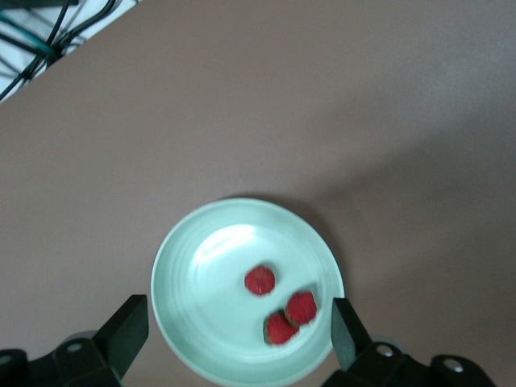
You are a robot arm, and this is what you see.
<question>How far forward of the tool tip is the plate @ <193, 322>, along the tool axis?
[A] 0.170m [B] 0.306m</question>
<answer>[A] 0.170m</answer>
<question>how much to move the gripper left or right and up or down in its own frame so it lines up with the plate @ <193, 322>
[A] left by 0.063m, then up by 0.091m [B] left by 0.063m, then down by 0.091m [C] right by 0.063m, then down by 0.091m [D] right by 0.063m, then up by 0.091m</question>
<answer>[B] left by 0.063m, then down by 0.091m</answer>
